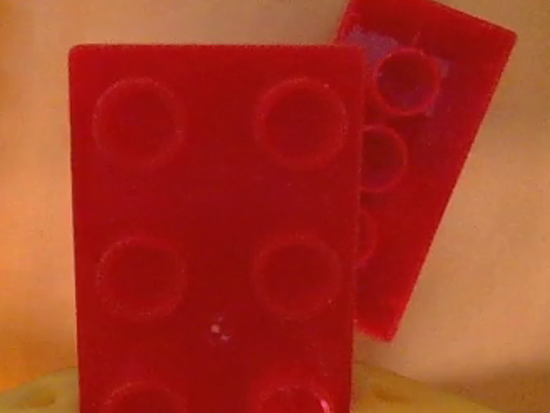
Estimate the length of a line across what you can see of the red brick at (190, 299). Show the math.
Real span ≈ 2.8 cm
Opposite edges: (76, 299), (350, 299)
Apparent span = 350 - 76 = 274 px
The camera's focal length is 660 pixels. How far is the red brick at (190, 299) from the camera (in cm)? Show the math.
Depth = focal length · real span / apparent span = 660 · 2.8 / 274 = 6.7 cm
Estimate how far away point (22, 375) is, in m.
0.153
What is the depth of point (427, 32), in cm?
12.3
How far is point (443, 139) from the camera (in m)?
0.124
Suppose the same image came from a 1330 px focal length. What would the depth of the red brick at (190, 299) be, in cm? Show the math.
Depth = focal length · real span / apparent span = 1330 · 2.8 / 274 = 13.6 cm
